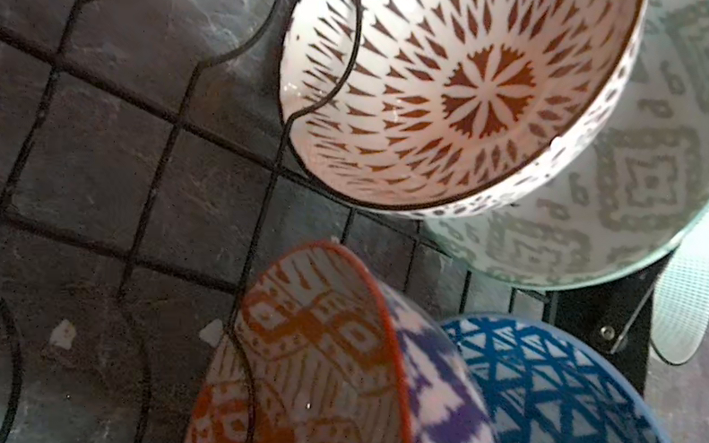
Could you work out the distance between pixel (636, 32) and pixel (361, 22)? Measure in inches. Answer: Around 3.8 inches.
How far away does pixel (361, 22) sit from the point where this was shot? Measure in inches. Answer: Around 8.2 inches.
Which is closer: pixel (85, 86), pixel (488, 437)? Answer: Pixel (488, 437).
